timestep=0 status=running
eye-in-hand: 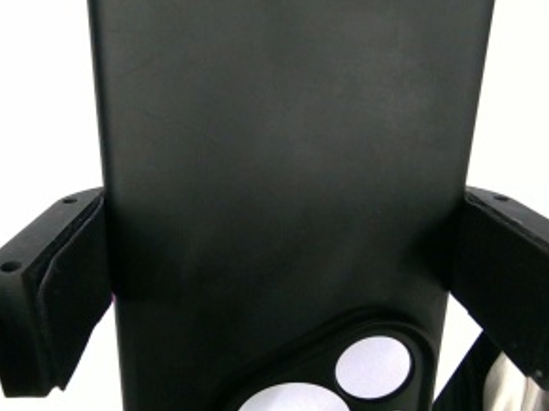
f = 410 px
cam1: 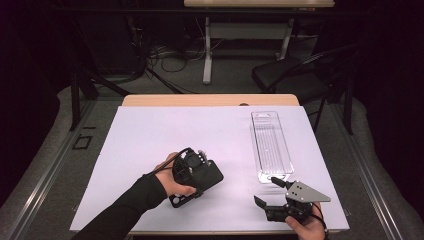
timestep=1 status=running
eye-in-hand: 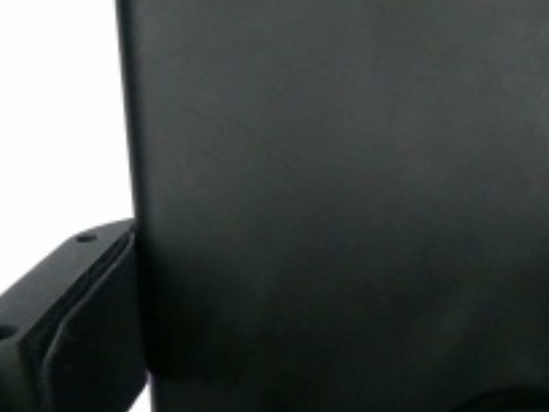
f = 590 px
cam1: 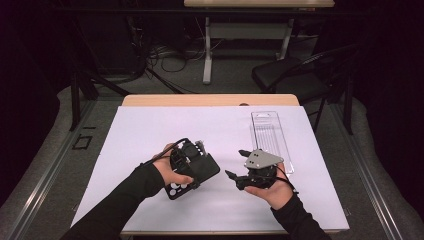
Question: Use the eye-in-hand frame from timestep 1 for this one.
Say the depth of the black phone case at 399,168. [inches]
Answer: Approx. 3.0 inches.

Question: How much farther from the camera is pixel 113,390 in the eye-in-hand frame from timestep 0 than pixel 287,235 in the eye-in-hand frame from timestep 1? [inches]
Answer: 3.7 inches.

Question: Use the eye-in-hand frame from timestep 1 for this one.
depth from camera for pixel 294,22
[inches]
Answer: Approx. 2.9 inches.

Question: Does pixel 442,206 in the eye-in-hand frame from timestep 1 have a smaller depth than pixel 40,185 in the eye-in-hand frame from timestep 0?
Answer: Yes.

